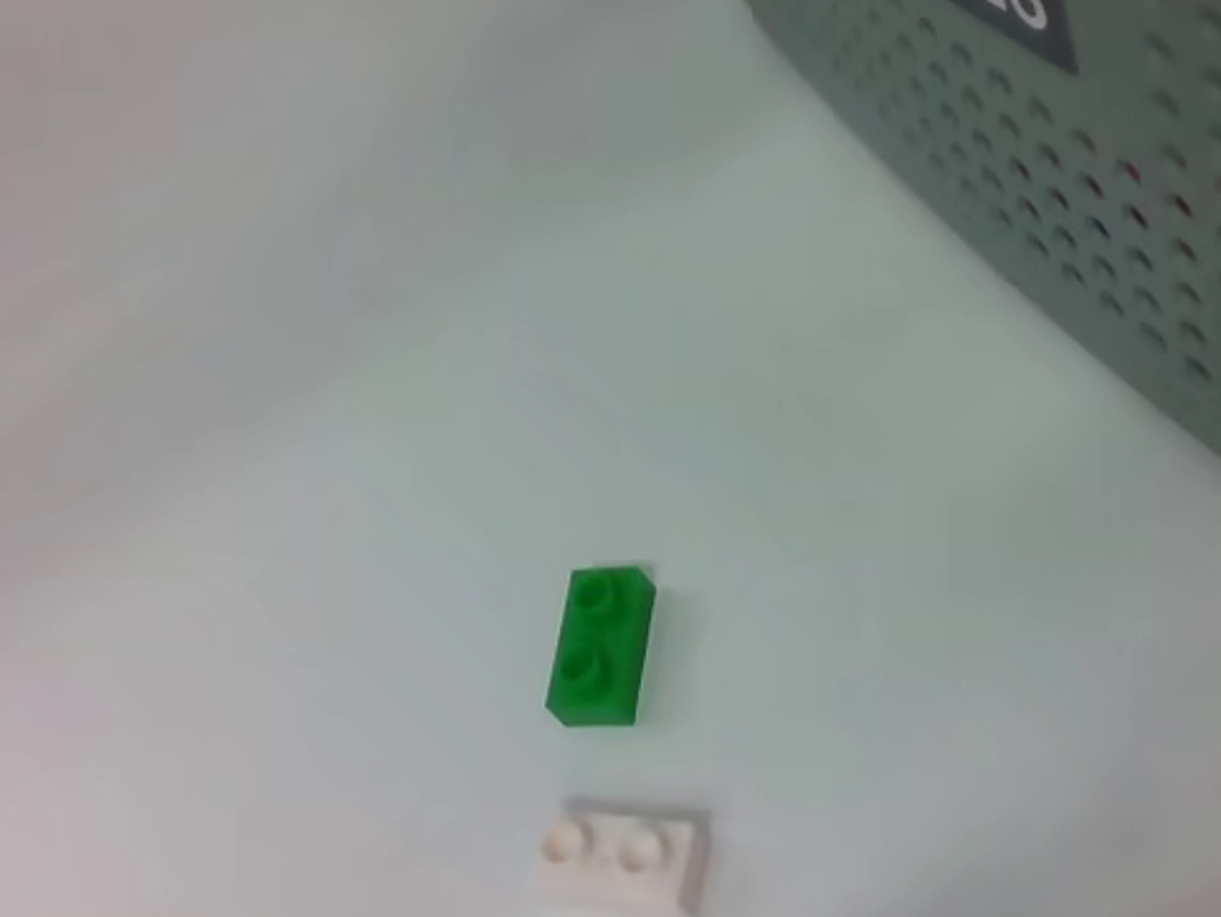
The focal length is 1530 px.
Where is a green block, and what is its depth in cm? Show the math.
Location: (599, 644)
Edge pixels: (587, 725), (616, 565)
Size in the image = √((616 − 587)² + (725 − 565)²) = 163 px
Actual size ≈ 3.3 cm
Depth = focal length × actual size ÷ size in the image = 1530 × 3.3 ÷ 163 = 31.0 cm
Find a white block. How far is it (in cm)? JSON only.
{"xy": [619, 857], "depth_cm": 27.9}
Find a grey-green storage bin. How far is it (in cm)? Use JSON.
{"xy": [1179, 158], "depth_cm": 21.7}
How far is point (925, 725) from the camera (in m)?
0.281
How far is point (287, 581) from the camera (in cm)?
35.7
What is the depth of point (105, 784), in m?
0.345
